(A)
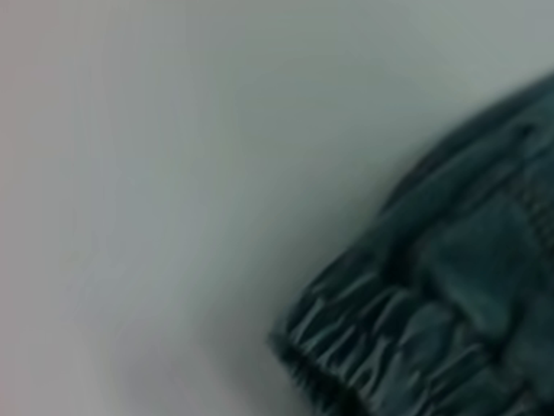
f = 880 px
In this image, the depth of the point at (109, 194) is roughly 29.5 centimetres.
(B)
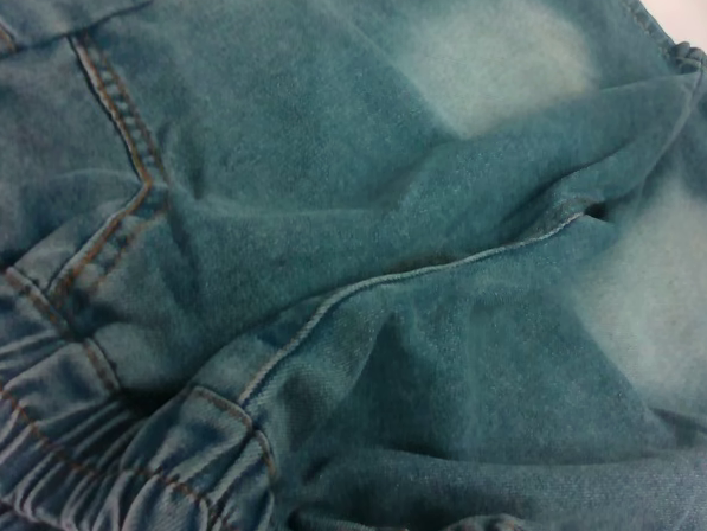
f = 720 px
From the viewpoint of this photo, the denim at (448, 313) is 23.9 centimetres away.
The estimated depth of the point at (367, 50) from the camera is 30.2 centimetres.
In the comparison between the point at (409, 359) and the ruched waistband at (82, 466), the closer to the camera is the ruched waistband at (82, 466).
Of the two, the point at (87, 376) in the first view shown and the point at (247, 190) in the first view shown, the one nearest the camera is the point at (87, 376) in the first view shown.
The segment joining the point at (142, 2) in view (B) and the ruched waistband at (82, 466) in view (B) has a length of 15.6 centimetres.
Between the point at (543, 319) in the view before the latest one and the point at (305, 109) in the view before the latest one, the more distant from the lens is the point at (305, 109) in the view before the latest one.
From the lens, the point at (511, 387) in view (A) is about 25.1 centimetres away.
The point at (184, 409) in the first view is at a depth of 25.9 centimetres.
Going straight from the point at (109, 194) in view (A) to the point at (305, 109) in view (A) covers 8.1 centimetres.
